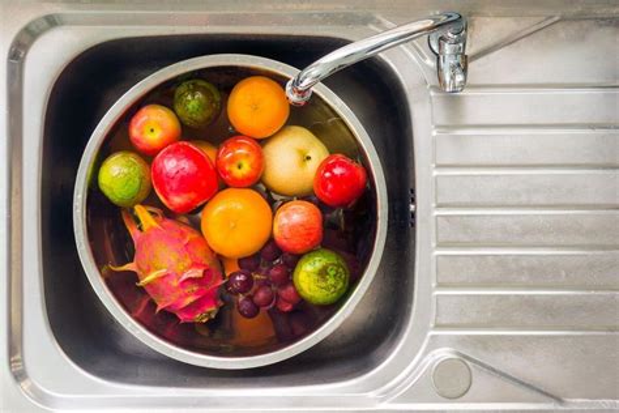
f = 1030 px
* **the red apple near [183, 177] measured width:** 0.071 m
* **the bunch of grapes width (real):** 0.085 m
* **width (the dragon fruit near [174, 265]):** 0.082 m
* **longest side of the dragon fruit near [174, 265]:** 0.147 m
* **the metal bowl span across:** 0.339 m
